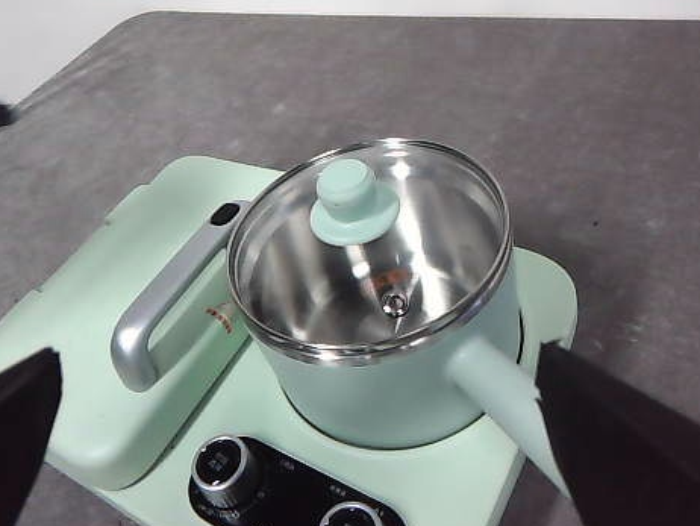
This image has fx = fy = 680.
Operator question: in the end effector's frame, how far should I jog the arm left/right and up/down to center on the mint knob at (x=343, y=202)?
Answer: right: 0.022 metres, down: 0.052 metres
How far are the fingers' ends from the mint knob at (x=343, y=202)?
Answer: about 0.225 metres
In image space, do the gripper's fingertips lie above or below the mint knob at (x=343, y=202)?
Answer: below
